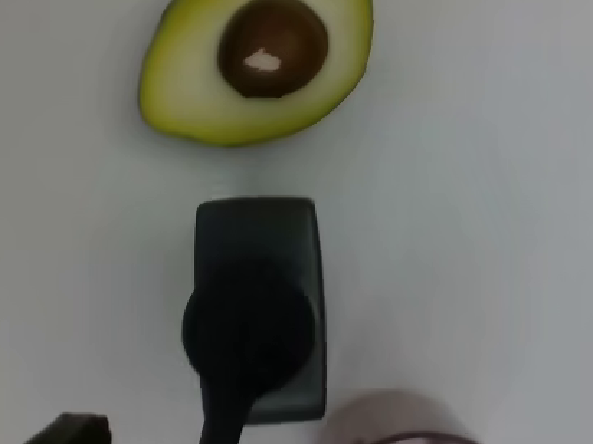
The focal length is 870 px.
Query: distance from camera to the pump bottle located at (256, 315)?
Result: That's 7.9in.
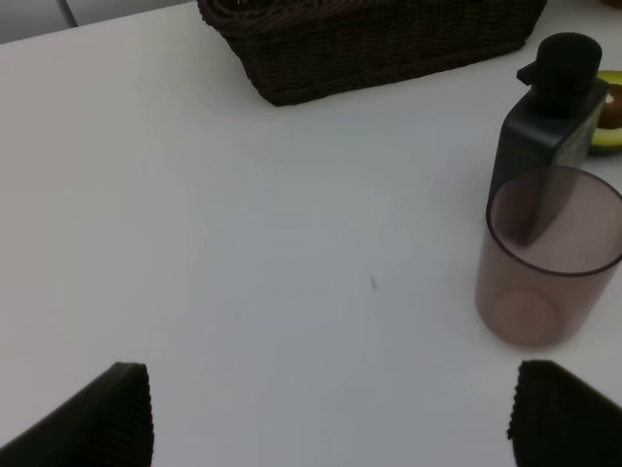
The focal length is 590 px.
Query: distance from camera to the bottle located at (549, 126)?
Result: That's 13.3in.
